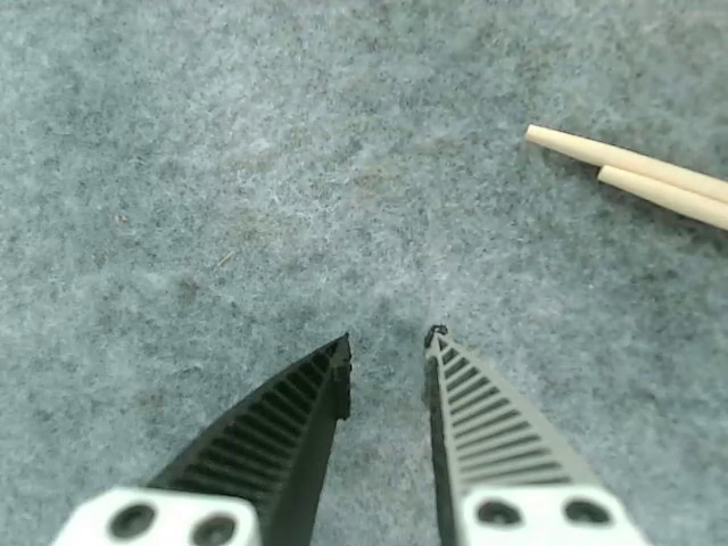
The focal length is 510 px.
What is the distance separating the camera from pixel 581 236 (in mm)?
126

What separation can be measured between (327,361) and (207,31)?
96 millimetres

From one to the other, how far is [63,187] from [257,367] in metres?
0.074

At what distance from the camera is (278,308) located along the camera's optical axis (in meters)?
0.133

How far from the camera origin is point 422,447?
12.7cm

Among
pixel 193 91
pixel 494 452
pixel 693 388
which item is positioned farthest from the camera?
pixel 193 91

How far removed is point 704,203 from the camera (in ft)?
0.395

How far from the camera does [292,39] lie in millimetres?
139

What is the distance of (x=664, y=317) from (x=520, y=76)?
0.069m

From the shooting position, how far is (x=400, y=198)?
132 mm

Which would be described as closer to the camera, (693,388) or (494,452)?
(494,452)

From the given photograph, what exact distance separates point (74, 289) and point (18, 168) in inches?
1.53

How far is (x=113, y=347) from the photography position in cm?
13.7

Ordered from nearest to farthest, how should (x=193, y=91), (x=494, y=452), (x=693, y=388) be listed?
(x=494, y=452) < (x=693, y=388) < (x=193, y=91)

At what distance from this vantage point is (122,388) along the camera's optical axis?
0.135m

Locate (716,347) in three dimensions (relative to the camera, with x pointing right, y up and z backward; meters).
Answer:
(0.082, -0.018, -0.120)

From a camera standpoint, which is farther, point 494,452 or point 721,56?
point 721,56

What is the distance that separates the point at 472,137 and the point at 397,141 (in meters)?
0.019

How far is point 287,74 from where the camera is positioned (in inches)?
5.43

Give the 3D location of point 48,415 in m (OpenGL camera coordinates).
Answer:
(-0.084, -0.038, -0.137)

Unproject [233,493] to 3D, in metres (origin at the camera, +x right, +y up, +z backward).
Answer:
(-0.020, -0.034, -0.080)

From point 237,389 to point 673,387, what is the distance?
0.347ft
